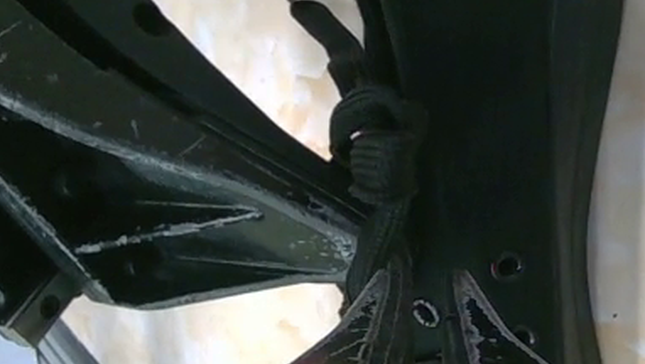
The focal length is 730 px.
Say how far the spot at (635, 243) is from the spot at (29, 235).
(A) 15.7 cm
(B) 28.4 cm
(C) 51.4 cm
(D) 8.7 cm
(A) 15.7 cm

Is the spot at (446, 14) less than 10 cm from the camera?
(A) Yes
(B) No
(B) No

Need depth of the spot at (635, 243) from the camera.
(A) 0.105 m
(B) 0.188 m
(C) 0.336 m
(B) 0.188 m

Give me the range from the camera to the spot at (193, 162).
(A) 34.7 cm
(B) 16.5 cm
(B) 16.5 cm

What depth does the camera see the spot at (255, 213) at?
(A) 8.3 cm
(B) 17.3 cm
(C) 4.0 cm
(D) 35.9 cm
(B) 17.3 cm

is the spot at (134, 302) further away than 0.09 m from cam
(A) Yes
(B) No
(A) Yes

